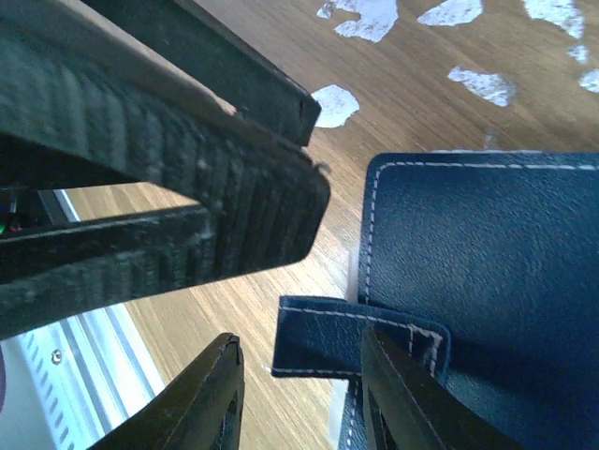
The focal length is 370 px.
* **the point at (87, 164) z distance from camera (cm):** 8
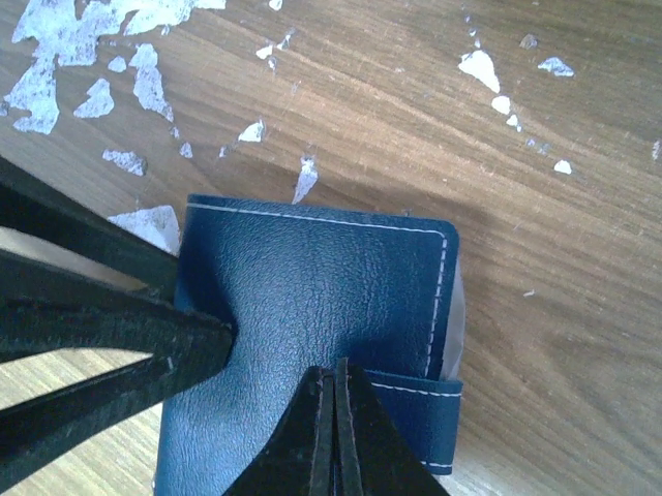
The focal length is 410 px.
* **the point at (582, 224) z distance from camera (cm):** 10
